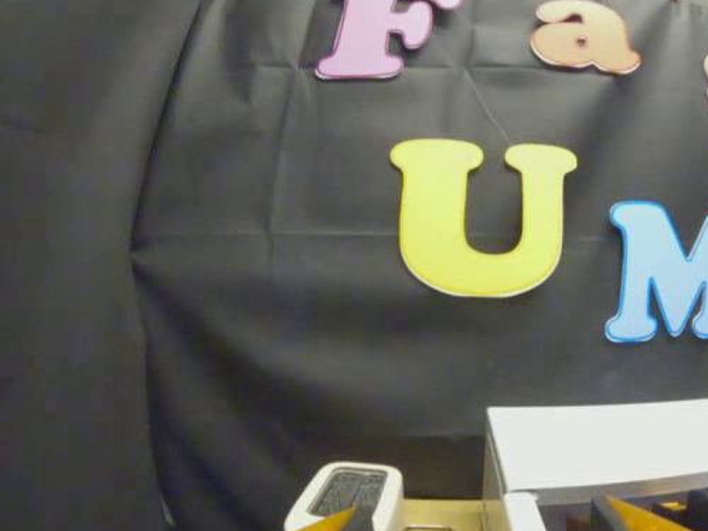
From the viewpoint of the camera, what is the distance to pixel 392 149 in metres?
0.825

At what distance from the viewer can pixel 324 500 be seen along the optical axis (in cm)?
52.3

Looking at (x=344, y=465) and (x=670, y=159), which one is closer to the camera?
(x=344, y=465)

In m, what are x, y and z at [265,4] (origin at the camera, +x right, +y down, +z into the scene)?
(-0.257, -0.688, 0.890)

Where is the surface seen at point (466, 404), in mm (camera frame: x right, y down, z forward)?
(197, 286, 765)

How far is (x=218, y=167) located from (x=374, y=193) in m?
0.315

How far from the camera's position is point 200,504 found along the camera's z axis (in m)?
0.814

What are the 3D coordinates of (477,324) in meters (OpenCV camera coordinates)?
(0.219, 0.120, 0.777)

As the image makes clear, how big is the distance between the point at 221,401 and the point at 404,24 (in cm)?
94.6

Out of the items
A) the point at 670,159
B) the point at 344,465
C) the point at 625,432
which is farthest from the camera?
the point at 670,159

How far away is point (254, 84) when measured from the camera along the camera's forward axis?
869 mm

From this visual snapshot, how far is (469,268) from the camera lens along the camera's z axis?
2.587 feet

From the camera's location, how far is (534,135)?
0.806 metres

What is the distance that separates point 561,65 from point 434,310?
2.120 feet

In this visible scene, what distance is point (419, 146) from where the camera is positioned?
0.821m

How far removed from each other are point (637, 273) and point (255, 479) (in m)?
0.898

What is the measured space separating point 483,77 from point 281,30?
18.15 inches

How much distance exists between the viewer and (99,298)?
70.2cm

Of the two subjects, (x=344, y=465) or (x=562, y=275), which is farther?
(x=562, y=275)

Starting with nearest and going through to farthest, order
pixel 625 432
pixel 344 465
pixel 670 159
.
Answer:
1. pixel 625 432
2. pixel 344 465
3. pixel 670 159

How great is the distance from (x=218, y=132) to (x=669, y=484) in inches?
38.88

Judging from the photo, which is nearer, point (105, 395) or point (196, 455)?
point (105, 395)

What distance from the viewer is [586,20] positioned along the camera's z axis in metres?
0.803
